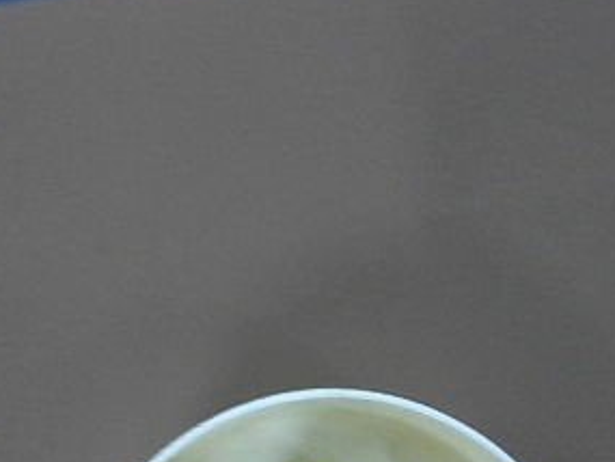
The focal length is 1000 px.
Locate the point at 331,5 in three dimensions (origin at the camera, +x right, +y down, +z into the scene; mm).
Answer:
(6, -61, 271)

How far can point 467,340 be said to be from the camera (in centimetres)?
27.3

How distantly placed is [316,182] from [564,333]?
79mm

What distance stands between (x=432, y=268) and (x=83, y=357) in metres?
0.097

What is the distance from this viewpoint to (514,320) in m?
0.275

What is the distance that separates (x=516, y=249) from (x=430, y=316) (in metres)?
0.030

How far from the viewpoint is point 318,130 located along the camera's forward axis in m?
0.271

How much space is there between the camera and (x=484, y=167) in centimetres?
27.4

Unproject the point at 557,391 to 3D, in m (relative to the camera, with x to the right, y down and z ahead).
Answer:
(0.068, 0.044, 0.275)

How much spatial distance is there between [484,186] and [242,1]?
0.271 ft

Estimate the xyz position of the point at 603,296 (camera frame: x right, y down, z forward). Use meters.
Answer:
(0.081, 0.018, 0.277)

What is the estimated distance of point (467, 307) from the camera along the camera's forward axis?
0.274 meters

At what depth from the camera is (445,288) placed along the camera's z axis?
273 mm

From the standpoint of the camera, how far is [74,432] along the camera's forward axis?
26.4cm

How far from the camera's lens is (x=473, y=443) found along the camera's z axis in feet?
0.814

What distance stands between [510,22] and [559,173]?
0.143 feet

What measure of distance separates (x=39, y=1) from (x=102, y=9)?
1.7cm

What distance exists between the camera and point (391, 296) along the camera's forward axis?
272 mm
